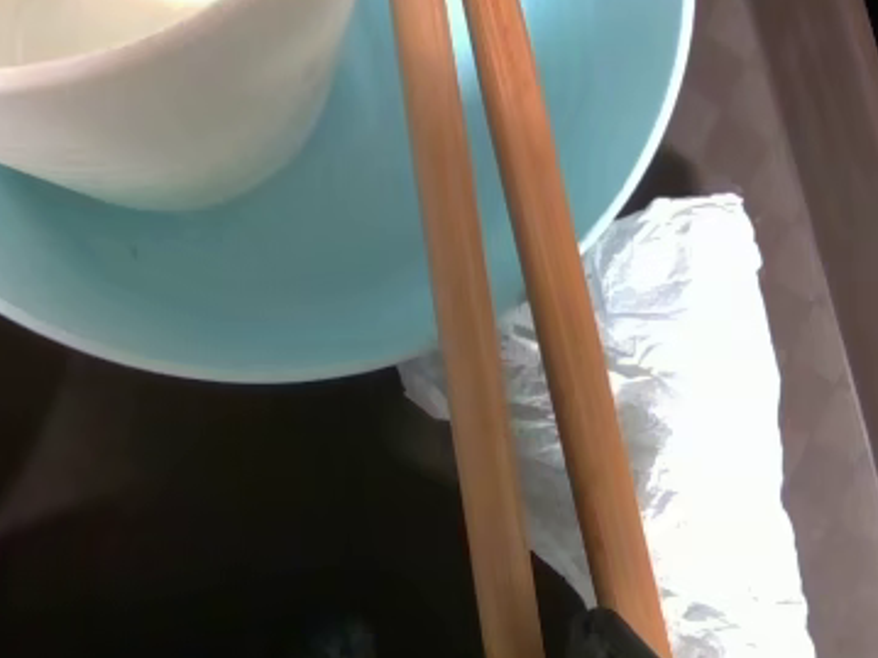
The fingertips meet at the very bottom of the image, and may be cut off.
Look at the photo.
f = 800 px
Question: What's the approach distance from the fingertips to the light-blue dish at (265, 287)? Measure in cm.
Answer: 5.9 cm

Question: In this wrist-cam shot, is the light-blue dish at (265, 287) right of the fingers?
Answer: No

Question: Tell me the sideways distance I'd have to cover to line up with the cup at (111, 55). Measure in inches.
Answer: Left by 1.0 in

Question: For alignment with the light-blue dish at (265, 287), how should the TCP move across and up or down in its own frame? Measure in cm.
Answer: Left by 3.4 cm, up by 2.5 cm

